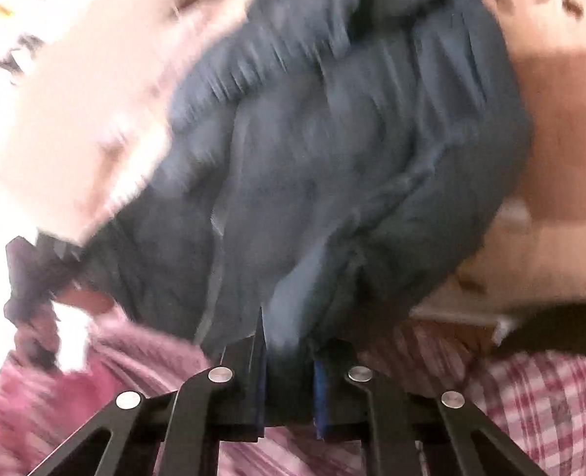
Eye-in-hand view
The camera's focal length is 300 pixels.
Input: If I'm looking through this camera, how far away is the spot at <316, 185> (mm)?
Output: 225
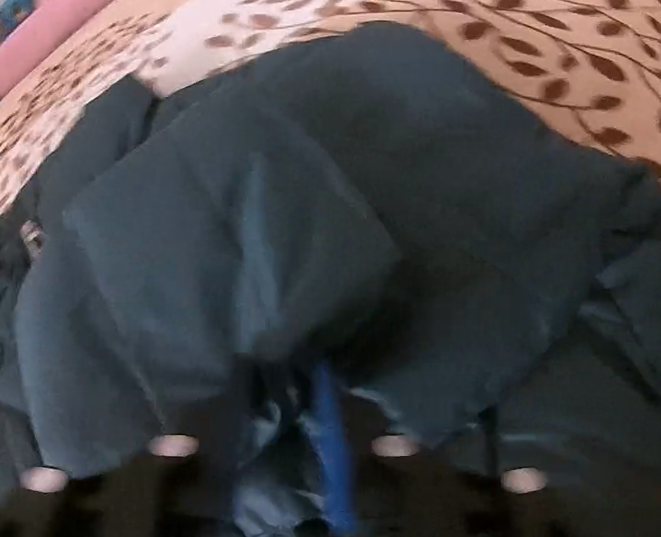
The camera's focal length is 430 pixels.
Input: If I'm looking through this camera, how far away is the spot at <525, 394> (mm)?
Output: 141
